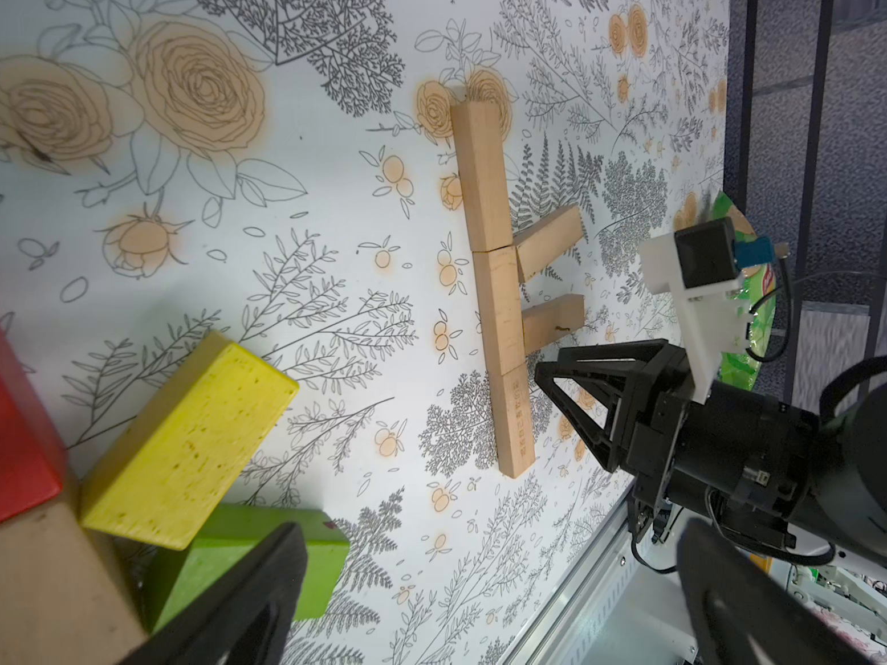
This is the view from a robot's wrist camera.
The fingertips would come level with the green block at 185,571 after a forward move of 1.4cm.
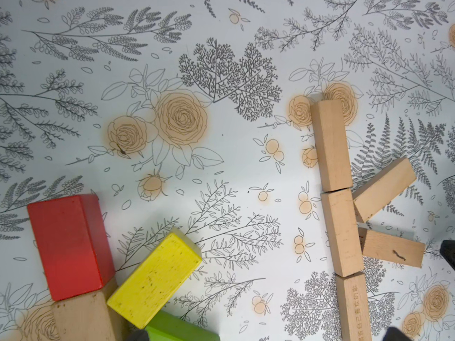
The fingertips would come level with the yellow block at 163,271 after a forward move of 6.3cm.
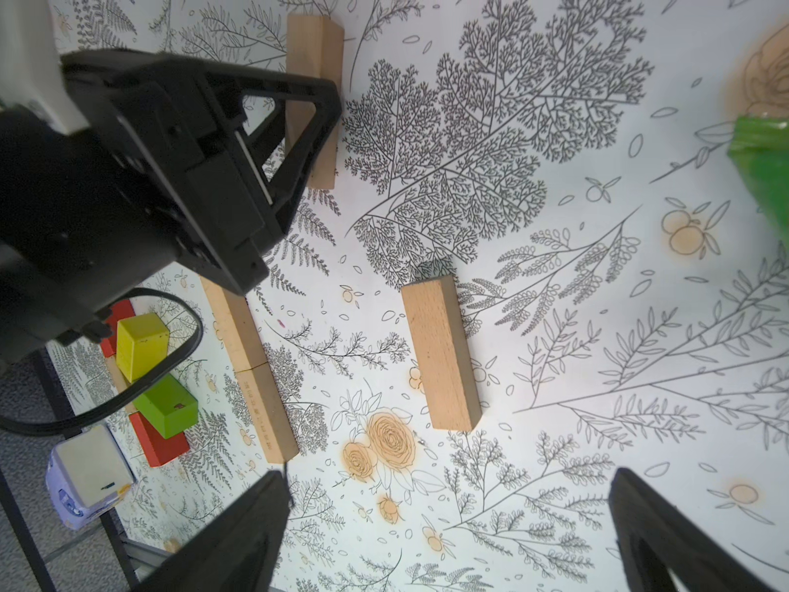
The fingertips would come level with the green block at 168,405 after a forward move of 18.3cm.
